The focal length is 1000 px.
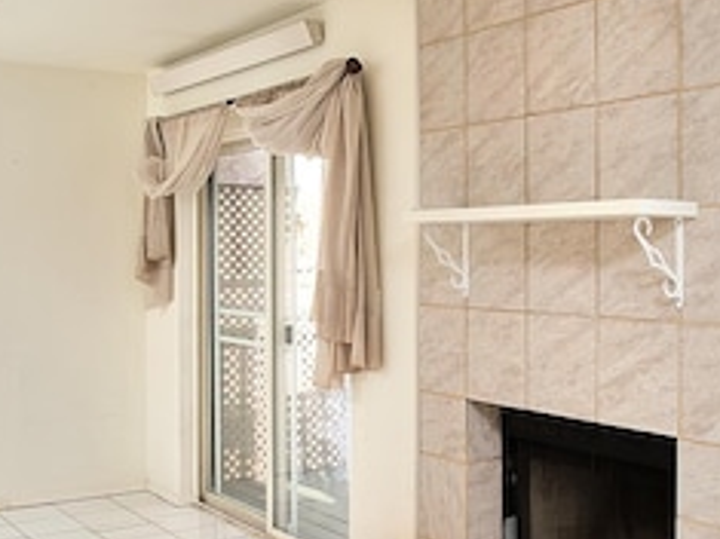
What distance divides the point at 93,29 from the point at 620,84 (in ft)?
9.17

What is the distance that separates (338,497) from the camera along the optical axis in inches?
180

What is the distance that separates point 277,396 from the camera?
16.2ft

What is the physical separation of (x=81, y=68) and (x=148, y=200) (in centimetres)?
84

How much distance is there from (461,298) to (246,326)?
2.09 metres

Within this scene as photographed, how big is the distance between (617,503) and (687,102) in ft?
4.44

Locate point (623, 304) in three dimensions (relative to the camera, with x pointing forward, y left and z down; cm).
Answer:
(287, -77, 10)

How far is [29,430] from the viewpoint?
220 inches

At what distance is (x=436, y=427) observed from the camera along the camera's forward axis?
11.8 feet

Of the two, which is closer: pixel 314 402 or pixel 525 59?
pixel 525 59

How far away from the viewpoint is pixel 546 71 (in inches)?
124

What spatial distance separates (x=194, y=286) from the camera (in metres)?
5.65

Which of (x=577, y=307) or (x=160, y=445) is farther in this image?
(x=160, y=445)

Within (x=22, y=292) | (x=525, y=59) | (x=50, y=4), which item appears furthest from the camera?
(x=22, y=292)

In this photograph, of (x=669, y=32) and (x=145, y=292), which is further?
(x=145, y=292)

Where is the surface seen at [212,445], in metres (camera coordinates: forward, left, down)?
(5.61, 0.82, 0.98)

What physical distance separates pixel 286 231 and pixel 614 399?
235 centimetres

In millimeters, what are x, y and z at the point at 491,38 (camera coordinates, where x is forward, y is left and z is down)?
(3349, -448, -784)

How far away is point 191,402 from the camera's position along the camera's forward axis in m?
5.59

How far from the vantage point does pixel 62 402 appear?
5695 millimetres

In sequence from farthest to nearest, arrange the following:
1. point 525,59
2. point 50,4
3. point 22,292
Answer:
1. point 22,292
2. point 50,4
3. point 525,59

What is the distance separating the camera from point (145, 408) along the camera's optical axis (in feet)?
19.5

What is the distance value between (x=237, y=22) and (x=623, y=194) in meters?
2.40
